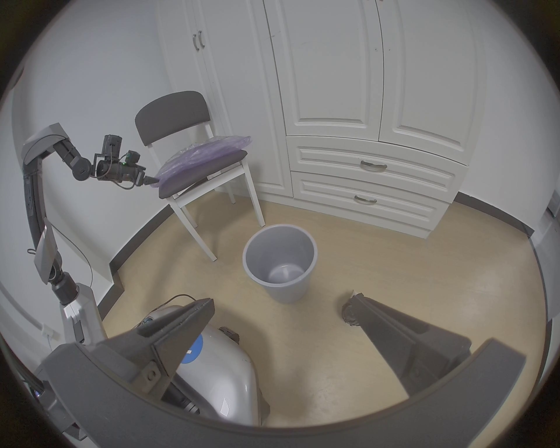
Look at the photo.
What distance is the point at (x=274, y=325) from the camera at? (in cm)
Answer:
49.8 cm
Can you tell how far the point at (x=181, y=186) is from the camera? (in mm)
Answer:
466 mm
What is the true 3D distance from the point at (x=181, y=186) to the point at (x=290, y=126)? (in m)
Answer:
0.514 m
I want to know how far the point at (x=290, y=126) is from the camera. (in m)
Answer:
0.599 m
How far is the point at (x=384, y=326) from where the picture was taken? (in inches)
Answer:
2.2 in
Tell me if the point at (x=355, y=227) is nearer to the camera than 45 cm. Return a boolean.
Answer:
false
